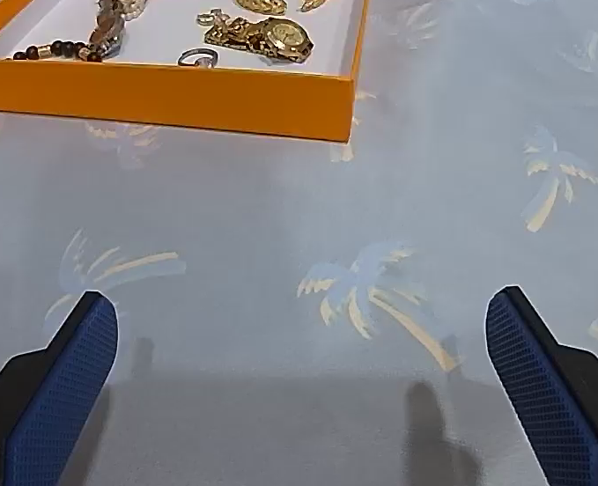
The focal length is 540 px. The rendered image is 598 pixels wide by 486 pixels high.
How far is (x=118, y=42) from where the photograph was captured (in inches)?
10.50

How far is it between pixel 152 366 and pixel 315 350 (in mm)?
48

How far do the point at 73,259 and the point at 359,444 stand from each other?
113 mm

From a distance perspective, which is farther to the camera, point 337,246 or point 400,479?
point 337,246

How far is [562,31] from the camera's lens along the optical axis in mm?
269

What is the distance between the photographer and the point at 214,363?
15.6cm

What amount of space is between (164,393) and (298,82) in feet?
0.395

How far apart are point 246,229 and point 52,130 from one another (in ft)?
0.362

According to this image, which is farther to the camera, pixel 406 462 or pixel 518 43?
pixel 518 43

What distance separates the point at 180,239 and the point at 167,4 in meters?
0.183

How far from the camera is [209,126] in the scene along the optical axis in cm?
22.1

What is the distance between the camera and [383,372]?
153mm

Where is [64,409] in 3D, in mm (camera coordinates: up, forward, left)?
(-31, 88, 41)

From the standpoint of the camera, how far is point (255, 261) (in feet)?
0.591

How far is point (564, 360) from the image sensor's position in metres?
0.085

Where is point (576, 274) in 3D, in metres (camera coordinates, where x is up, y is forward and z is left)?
(-0.013, 0.171, -0.095)

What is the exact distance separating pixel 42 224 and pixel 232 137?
0.085 metres

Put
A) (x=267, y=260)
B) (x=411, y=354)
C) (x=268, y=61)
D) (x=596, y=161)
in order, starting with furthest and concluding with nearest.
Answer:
(x=268, y=61)
(x=596, y=161)
(x=267, y=260)
(x=411, y=354)

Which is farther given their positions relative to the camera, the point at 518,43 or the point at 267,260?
the point at 518,43

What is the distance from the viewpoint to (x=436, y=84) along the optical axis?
0.775 feet

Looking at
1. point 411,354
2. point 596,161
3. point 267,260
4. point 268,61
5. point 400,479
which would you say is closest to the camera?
point 400,479

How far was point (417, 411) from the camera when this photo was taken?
14.5 centimetres

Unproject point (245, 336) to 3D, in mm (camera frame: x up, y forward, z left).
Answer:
(-28, 162, 16)
